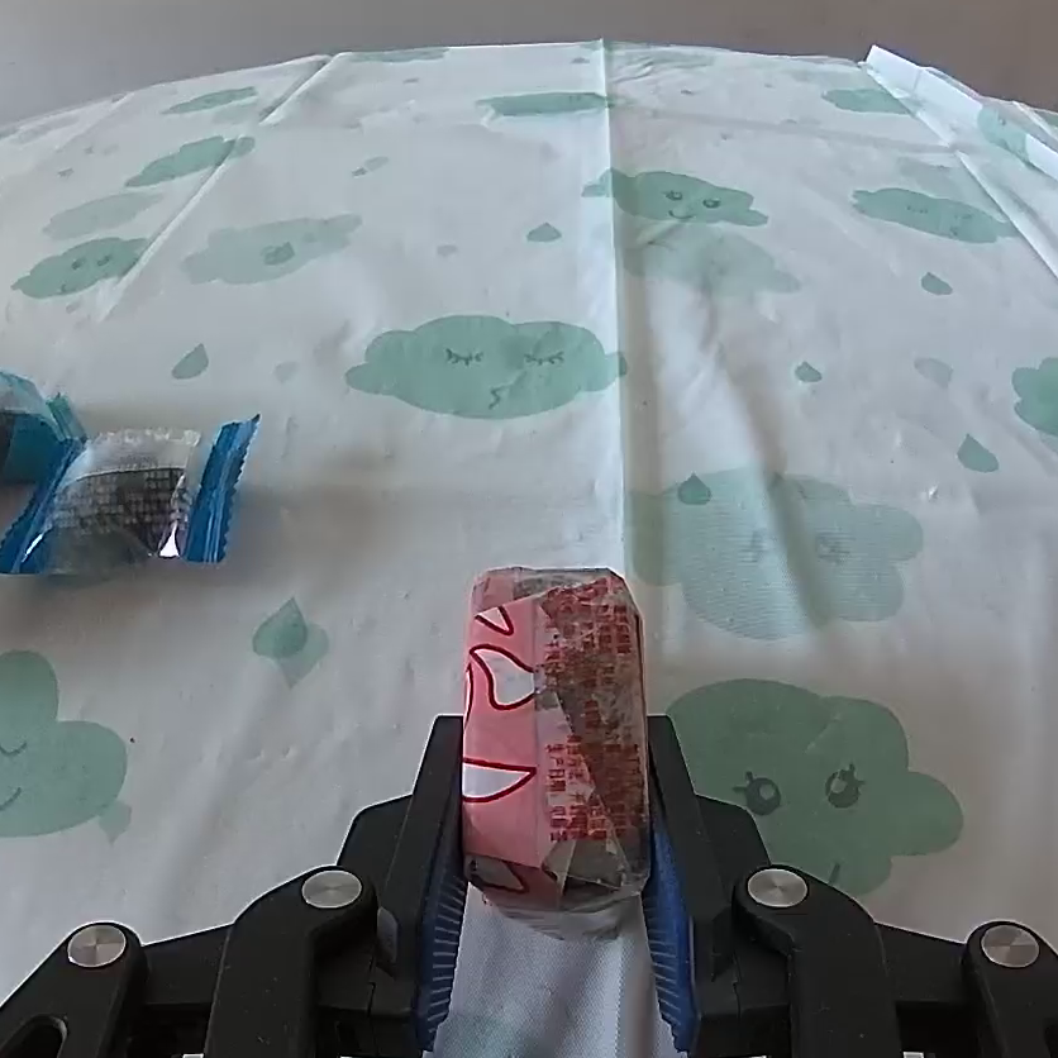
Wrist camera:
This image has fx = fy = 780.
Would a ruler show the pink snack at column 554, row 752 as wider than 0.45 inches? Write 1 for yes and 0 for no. 1
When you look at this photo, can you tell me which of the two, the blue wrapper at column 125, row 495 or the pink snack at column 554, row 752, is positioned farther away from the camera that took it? blue wrapper
